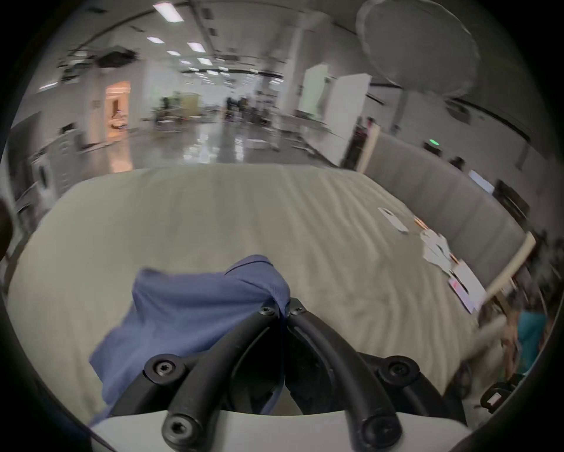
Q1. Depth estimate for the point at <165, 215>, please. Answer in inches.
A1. approximately 16.1 in

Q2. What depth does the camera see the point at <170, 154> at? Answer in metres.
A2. approximately 2.407 m

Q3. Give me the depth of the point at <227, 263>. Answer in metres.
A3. approximately 0.337 m

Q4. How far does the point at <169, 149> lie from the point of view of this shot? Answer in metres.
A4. approximately 2.643 m

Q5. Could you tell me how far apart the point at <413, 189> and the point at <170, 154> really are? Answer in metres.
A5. approximately 3.398 m

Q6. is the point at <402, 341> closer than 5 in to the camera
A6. no

